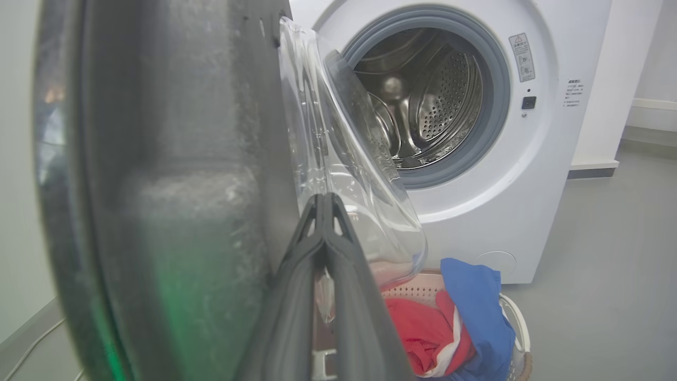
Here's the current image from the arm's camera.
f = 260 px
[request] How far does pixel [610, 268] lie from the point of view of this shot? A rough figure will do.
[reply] Approx. 0.68 m.
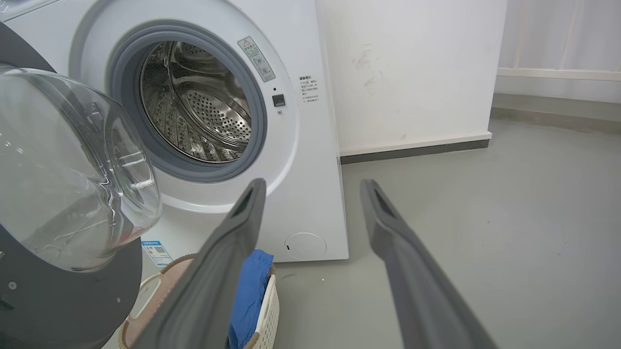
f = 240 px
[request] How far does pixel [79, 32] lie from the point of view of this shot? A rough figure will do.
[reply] Approx. 0.43 m.
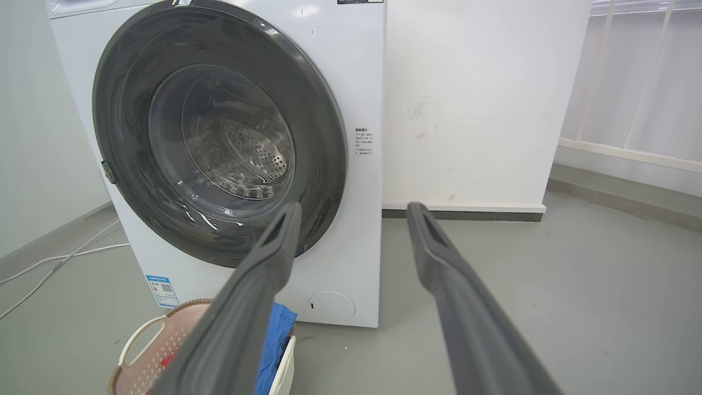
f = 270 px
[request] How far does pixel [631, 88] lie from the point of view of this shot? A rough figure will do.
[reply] Approx. 1.19 m.
